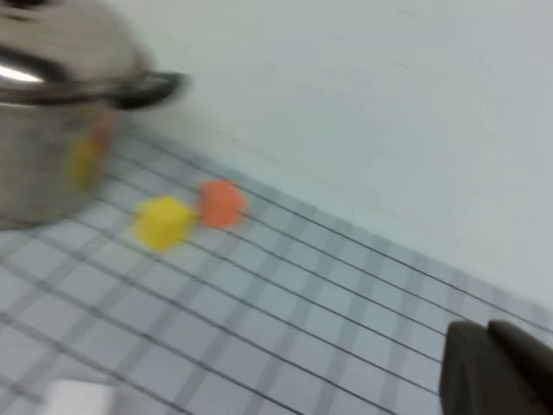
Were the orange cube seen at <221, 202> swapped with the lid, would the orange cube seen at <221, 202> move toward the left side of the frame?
yes

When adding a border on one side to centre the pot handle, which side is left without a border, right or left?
right

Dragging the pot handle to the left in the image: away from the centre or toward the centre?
away from the centre

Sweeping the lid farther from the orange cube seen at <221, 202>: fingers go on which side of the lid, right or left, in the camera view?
right

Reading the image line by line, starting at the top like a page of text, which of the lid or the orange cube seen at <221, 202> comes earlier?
the lid

